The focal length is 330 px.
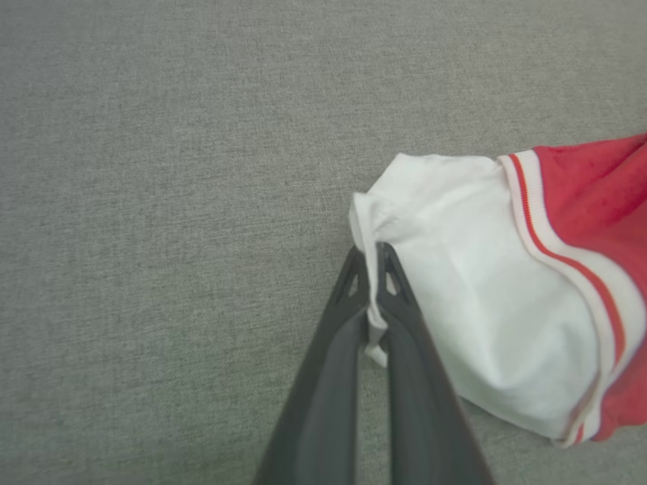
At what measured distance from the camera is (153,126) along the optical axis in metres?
0.167

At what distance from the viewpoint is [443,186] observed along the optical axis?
0.145 meters

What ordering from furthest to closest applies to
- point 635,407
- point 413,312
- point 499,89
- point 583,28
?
point 583,28 > point 499,89 > point 635,407 > point 413,312

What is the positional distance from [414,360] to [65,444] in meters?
0.132

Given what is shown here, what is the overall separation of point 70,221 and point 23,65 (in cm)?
11.0

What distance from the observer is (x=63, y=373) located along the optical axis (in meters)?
0.130

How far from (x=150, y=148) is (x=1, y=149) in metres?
0.072

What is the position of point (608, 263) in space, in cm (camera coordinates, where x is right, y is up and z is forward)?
(10.6, -0.8, 11.0)

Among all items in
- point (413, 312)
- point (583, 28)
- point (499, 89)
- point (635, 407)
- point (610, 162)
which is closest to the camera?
point (413, 312)

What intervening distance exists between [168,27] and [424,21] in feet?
0.516

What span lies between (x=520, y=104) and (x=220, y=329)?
19.6 cm

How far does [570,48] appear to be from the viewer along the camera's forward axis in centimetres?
19.6

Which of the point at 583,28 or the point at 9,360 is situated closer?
the point at 9,360

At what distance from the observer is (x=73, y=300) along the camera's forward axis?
13.9 centimetres

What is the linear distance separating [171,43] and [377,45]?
11.8cm

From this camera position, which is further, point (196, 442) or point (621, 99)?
point (621, 99)

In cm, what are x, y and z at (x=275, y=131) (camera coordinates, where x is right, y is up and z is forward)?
(-2.4, 5.5, 16.6)

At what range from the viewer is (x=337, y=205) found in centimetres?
15.2

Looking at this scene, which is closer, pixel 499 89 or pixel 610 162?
pixel 610 162

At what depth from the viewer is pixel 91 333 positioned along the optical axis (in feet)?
0.441

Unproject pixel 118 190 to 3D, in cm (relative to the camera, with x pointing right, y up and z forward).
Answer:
(-9.1, 2.3, 15.4)

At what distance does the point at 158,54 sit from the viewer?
186 mm

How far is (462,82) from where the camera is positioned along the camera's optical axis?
0.180m
